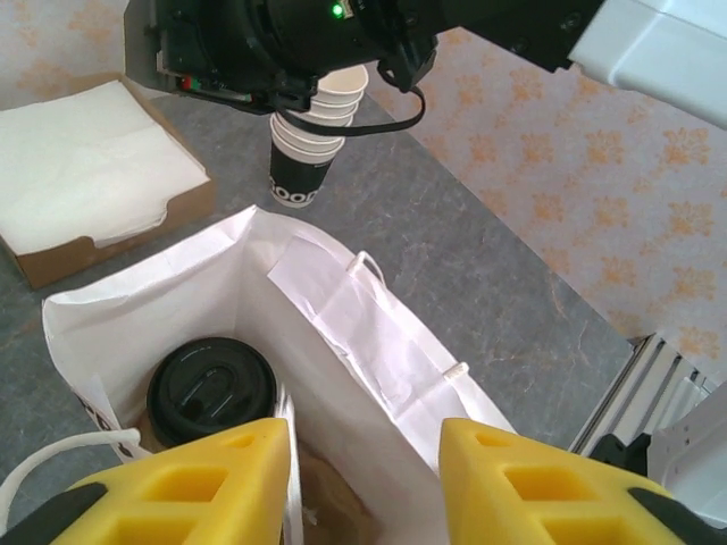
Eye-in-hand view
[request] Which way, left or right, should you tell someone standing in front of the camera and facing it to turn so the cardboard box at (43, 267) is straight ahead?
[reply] right
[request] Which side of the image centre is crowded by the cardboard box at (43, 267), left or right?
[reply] left
